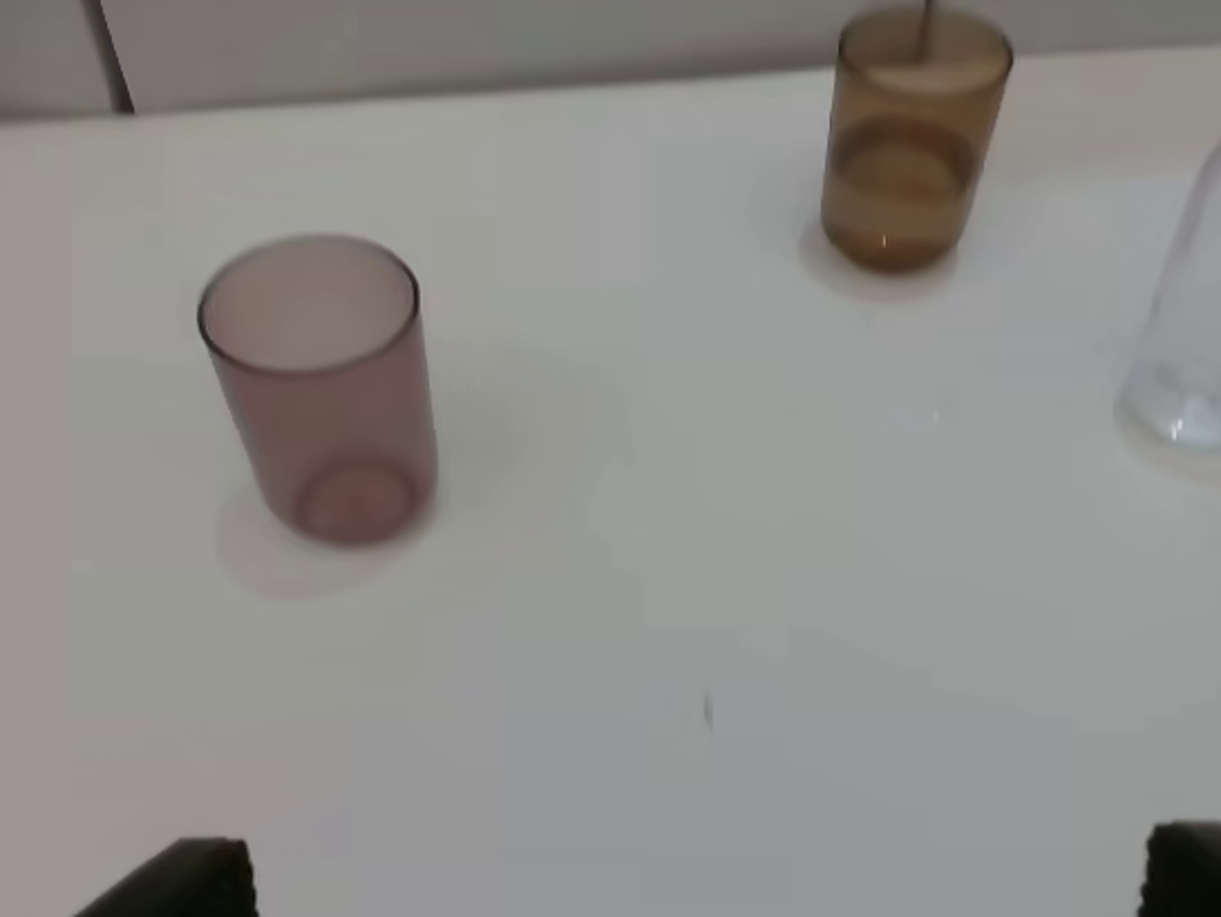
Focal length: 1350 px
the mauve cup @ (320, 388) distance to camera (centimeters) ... 40.8
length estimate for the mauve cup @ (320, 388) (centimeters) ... 10.5
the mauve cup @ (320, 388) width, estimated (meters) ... 0.063
